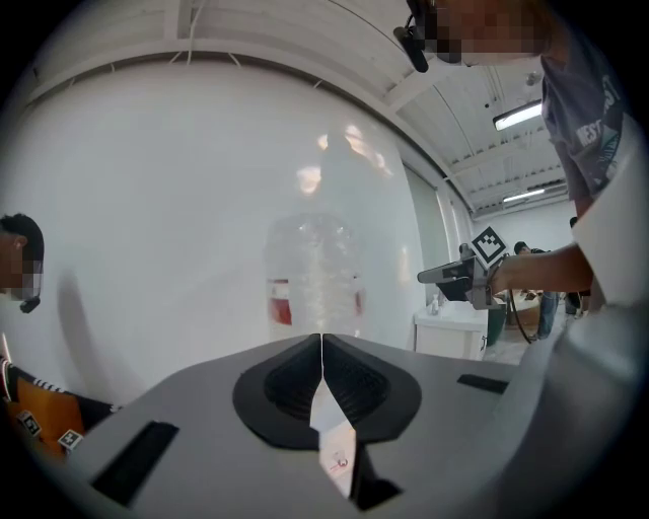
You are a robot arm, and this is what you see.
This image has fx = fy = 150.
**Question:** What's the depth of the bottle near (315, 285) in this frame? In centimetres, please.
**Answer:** I'd estimate 32.9 centimetres.

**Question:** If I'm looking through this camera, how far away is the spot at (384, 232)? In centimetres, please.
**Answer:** I'd say 95.9 centimetres.

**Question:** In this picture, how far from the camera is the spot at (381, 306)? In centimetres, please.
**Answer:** About 84.8 centimetres from the camera.

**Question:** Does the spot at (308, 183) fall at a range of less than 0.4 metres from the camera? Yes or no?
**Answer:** no

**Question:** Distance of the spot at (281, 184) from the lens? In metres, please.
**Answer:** Maybe 0.650 metres.

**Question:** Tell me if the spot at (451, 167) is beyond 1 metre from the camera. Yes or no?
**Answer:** yes

